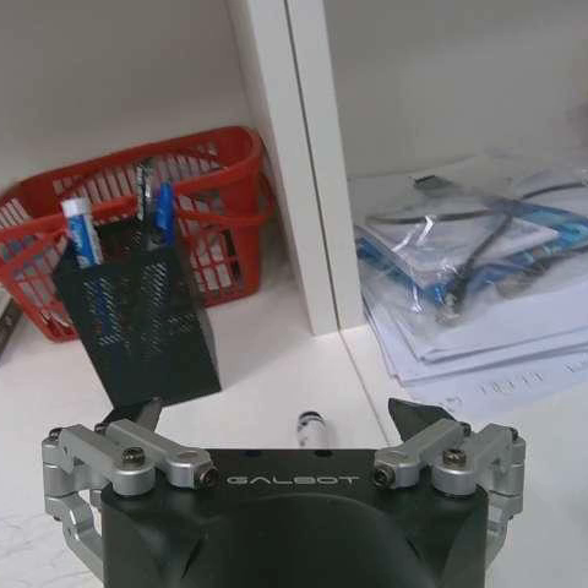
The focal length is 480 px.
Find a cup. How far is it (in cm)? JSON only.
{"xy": [146, 327], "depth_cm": 28.6}
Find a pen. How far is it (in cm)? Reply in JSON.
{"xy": [309, 429], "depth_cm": 25.7}
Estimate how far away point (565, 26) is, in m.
0.478
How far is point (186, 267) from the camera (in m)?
0.302
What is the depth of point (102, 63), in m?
0.457
